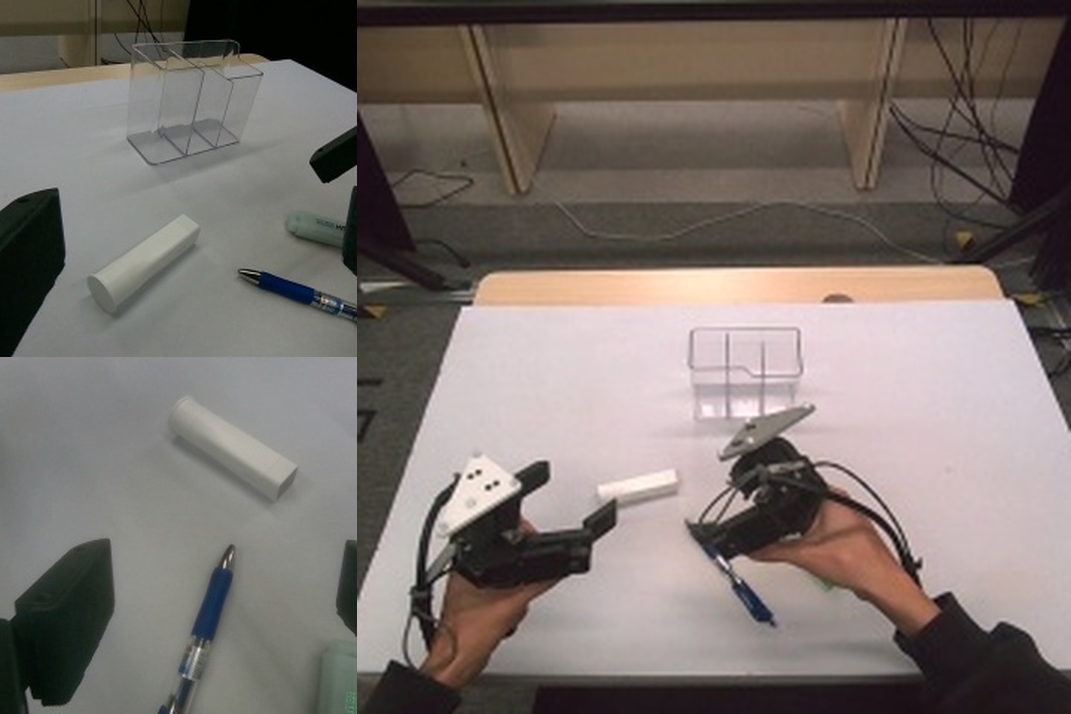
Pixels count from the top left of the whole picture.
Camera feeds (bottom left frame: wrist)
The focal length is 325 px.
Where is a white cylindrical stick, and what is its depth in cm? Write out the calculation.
Location: (232, 447)
Edges: (219, 465), (242, 430)
Apparent size = sqrt((242 - 219)^2 + (465 - 430)^2) = 42 px
Actual size ≈ 2.5 cm
Distance = focal length * actual size / apparent size = 325 * 2.5 / 42 = 19.3 cm
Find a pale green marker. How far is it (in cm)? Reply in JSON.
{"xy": [347, 681], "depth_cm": 14.1}
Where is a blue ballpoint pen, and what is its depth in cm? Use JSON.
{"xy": [208, 615], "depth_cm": 16.6}
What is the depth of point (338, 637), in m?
0.164
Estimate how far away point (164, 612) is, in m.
0.180
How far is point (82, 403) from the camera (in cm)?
25.7
